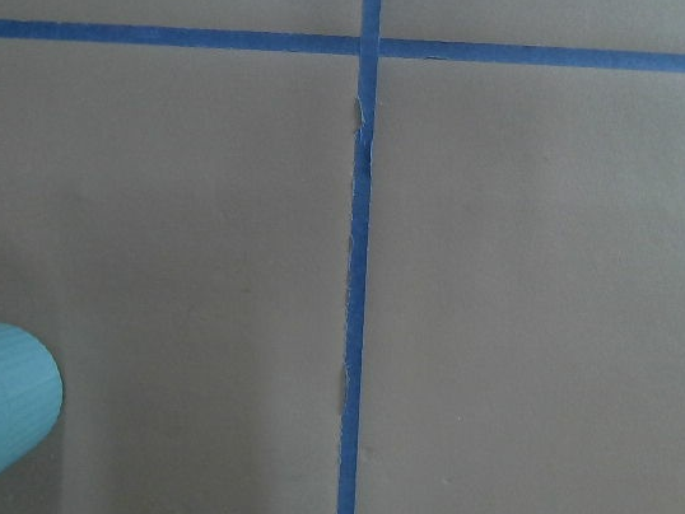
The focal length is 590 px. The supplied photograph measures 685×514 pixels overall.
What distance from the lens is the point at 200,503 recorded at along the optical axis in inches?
13.37

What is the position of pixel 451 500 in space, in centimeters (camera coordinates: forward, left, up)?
(33.9, -6.3, -14.1)

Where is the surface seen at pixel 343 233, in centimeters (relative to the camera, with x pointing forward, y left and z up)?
(33.1, 0.0, 1.3)

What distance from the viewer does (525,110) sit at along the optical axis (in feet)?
1.073

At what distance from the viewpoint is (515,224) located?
33.0cm

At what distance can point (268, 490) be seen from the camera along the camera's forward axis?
339mm

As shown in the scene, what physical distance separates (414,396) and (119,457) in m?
0.172

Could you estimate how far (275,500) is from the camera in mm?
339

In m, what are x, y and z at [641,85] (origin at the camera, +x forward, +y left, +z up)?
(0.326, -0.167, 0.096)

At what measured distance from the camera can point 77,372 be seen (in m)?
0.337

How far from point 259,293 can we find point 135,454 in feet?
0.384

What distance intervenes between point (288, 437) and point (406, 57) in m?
0.224

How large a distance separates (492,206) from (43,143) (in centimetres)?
25.2

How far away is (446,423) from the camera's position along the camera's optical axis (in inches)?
13.25

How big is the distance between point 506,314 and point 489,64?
0.141 metres

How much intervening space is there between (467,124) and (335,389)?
168 millimetres

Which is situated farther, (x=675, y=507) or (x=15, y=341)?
(x=675, y=507)

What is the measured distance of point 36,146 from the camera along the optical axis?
0.330m

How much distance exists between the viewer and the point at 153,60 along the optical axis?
0.327m
